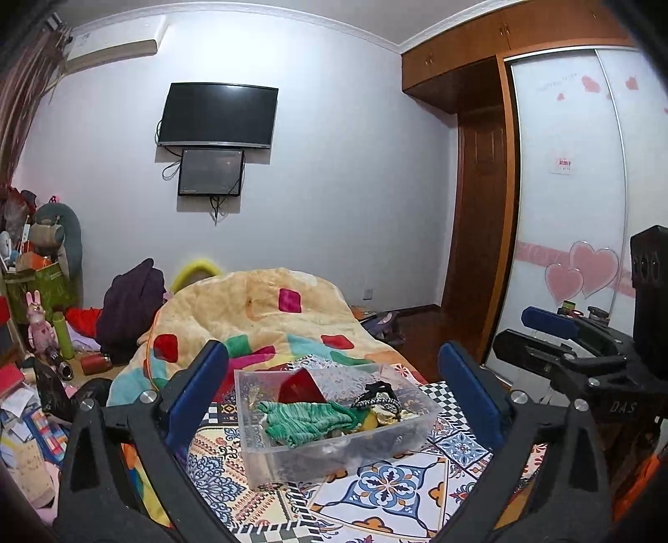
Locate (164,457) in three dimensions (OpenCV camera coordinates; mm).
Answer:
(-45, 50, 43)

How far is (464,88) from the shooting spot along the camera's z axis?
4.920 ft

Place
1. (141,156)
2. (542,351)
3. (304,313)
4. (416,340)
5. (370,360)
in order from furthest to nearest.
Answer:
(416,340) > (141,156) > (304,313) > (370,360) > (542,351)

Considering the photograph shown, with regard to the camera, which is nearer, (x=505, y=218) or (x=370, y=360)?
(x=370, y=360)

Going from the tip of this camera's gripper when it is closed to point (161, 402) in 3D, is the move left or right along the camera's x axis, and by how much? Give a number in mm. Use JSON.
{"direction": "left", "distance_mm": 60}

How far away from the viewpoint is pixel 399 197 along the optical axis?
2.017 metres

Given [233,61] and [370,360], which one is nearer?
[370,360]

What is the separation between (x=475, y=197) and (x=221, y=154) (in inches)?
80.65

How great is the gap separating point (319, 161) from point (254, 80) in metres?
0.765

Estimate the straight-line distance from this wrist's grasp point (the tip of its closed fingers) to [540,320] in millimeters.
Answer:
187

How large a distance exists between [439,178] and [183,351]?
2.369 m

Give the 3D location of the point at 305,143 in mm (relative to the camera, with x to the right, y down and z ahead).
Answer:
(-202, -859, 1594)

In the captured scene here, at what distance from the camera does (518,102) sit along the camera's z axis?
0.945m

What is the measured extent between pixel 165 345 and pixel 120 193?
4.039 ft

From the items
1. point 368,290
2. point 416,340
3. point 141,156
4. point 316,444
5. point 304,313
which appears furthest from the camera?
point 368,290

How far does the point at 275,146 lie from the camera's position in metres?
1.515

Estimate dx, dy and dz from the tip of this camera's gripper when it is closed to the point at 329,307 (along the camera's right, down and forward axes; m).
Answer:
(-0.022, 0.108, 0.839)

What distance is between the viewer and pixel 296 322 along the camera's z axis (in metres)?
0.799

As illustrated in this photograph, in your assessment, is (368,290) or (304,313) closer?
(304,313)

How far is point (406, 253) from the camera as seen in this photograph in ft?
7.165

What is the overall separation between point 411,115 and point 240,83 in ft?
4.706

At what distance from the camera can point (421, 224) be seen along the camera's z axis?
7.177 ft

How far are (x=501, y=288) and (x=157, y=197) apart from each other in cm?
208.9

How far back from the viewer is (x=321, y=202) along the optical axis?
175.1 centimetres

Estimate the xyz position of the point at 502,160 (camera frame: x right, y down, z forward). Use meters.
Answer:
(1.397, -0.911, 1.661)

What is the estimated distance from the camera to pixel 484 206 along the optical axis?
6.255ft

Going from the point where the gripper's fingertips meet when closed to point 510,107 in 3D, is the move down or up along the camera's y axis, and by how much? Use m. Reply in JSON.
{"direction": "up", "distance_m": 0.936}
